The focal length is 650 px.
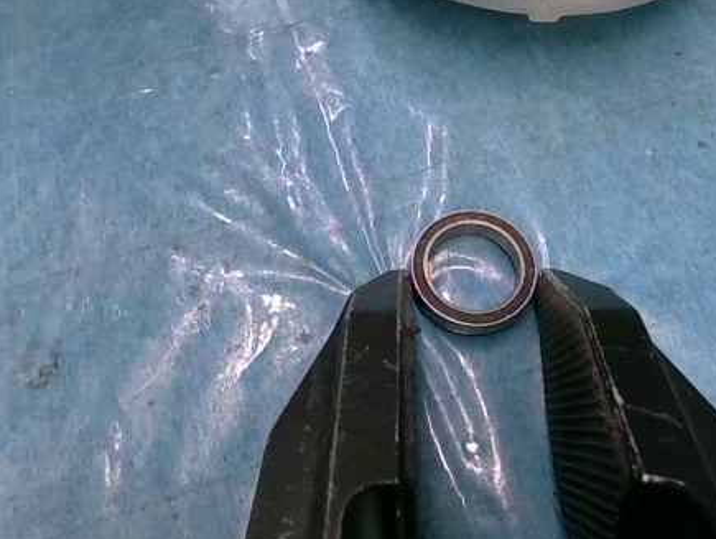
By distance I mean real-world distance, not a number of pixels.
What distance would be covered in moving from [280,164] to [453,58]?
1.61 inches

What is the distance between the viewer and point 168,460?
0.094m

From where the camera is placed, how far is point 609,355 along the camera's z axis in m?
0.072

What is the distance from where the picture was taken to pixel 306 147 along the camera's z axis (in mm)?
117

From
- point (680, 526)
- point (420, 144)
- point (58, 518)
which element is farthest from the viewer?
point (420, 144)

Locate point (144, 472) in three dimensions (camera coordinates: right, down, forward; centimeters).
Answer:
(-2.9, 2.8, 9.4)

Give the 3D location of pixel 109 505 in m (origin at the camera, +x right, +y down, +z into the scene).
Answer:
(-0.033, 0.032, 0.092)

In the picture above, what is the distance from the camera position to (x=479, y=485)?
91 millimetres

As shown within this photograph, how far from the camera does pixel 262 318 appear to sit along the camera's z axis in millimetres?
103

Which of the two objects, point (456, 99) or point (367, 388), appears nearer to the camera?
point (367, 388)

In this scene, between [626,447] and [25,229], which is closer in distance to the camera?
[626,447]

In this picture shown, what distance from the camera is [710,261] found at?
0.350ft

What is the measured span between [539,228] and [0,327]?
0.087 m

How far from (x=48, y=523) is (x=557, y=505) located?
0.223ft

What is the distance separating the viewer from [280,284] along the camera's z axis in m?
0.106

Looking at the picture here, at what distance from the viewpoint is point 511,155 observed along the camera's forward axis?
0.380ft

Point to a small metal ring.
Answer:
(474, 272)

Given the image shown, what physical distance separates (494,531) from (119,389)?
0.057m
